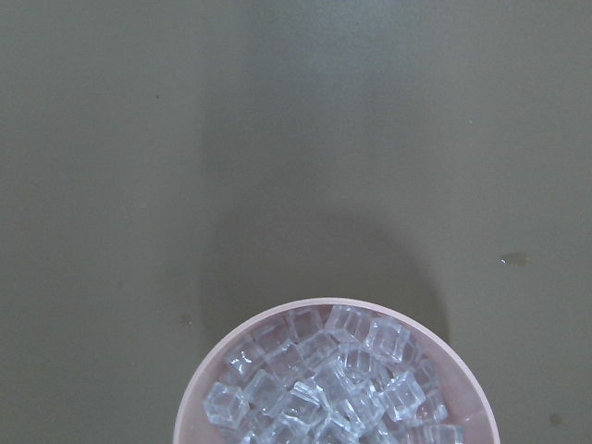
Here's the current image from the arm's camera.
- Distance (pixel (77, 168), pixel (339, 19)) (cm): 25.6
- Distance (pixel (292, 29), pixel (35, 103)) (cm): 23.3
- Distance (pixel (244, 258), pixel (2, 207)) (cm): 22.2
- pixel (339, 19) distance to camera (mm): 349
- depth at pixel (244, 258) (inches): 14.2
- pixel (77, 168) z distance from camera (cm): 37.1
